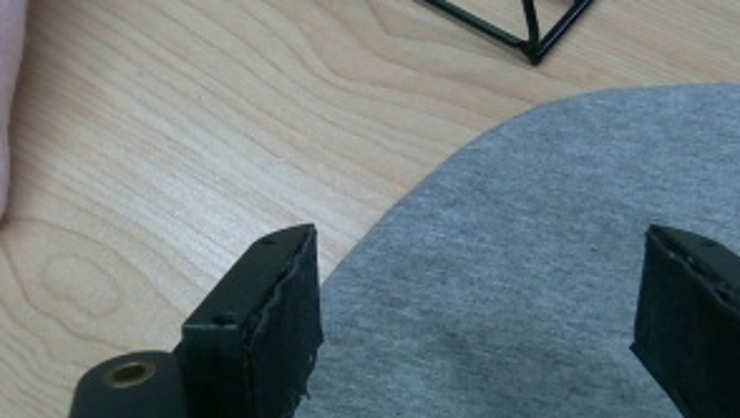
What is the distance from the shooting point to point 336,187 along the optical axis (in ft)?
0.522

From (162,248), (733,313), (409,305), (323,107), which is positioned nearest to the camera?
(733,313)

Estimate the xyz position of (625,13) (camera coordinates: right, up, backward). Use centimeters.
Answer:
(9.0, 6.9, -18.5)

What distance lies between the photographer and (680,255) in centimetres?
8.2

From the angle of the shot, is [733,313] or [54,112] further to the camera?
[54,112]

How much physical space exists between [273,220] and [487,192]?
0.060 metres

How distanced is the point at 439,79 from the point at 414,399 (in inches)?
3.96

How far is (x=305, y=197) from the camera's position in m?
0.158

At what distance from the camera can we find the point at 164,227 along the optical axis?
15.7cm

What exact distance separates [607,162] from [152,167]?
5.18 inches

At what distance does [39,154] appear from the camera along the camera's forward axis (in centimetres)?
17.2

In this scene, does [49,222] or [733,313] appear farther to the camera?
[49,222]

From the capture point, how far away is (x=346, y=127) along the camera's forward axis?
0.556 ft

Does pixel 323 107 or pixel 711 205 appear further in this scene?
pixel 323 107

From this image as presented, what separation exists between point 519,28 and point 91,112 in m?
0.140

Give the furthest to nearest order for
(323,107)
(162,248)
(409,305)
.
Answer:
(323,107) → (162,248) → (409,305)

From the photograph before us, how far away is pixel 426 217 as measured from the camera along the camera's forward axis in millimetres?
143

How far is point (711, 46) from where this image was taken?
175mm

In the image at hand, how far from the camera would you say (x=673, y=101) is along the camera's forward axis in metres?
0.158

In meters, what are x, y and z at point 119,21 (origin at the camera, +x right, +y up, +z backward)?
(-0.084, 0.064, -0.199)

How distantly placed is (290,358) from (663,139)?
0.128 m

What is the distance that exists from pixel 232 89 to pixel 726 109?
0.501 feet

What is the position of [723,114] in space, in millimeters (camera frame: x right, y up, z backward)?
(107, 29, -154)
